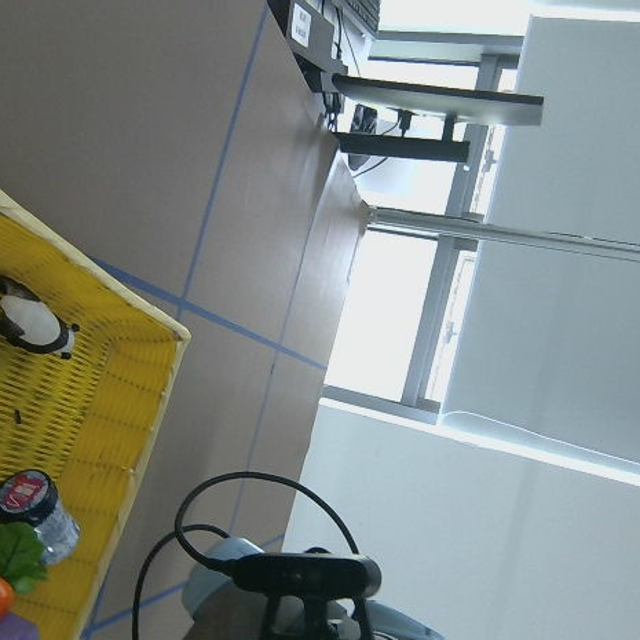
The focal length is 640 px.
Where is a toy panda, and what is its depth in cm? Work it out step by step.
Pixel: (25, 322)
Endpoints: (19, 345), (38, 297)
Span in the image = √((38 - 19)² + (345 - 297)²) = 52 px
Physical span ≈ 4.1 cm
Distance = focal length · physical span / span in the image = 640 · 4.1 / 52 = 50.5 cm
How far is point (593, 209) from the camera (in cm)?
194.7
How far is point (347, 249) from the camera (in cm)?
153.5
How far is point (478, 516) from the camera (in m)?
1.887
